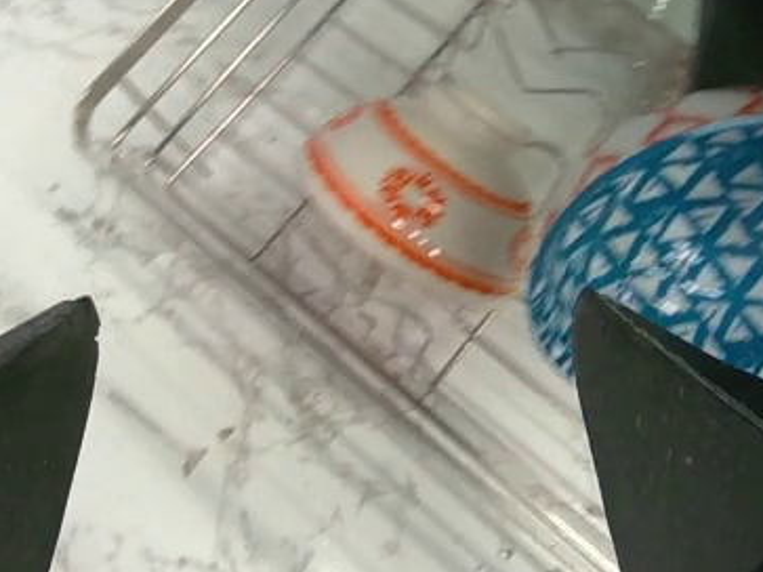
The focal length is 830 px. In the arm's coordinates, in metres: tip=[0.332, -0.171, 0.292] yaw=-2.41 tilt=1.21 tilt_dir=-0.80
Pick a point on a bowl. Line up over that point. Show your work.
Bowl: pixel (417, 175)
Going straight down, the gripper lands at: (407, 424)
Error right in the picture ≈ 0.013 m
Error up in the picture ≈ 0.083 m
Picture right, in the arm's axes = (cos(yaw), sin(yaw)) = (cos(-2.41), sin(-2.41)) = (-0.744, -0.668)
Picture up, in the arm's axes = (-sin(yaw), cos(yaw)) = (0.668, -0.744)
Move = error right * picture right + error up * picture up = 0.013 * (-0.744, -0.668) + 0.083 * (0.668, -0.744) = (0.046, -0.070) m
Goal = tip + move = (0.332, -0.171) + (0.046, -0.070) = (0.378, -0.241) m
Length of the move = sqrt(0.046^2 + (-0.070)^2) = 0.084 m
Lined up to begin with (within 0.02 m)? 0.084 >= 0.02, so no
